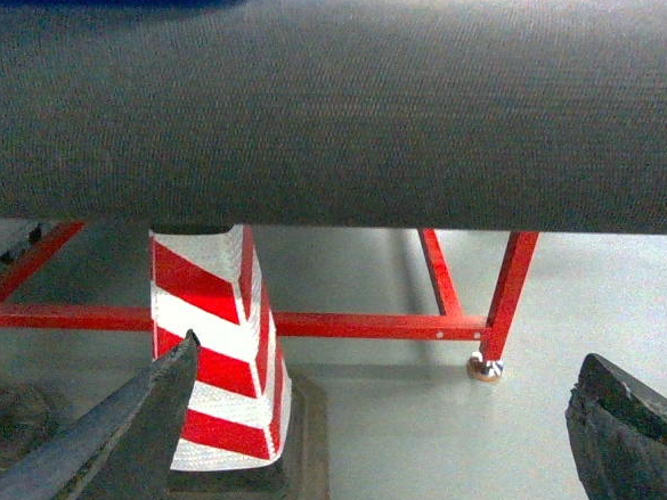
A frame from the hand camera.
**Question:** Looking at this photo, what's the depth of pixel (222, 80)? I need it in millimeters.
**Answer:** 156 millimeters

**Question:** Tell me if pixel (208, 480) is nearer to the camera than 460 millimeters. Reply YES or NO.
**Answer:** NO

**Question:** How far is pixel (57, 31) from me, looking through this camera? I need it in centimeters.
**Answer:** 15.7 centimeters

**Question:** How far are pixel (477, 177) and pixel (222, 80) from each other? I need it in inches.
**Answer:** 3.8 inches

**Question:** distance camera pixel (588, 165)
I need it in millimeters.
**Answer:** 162 millimeters

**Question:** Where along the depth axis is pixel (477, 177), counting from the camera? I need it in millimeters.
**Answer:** 165 millimeters

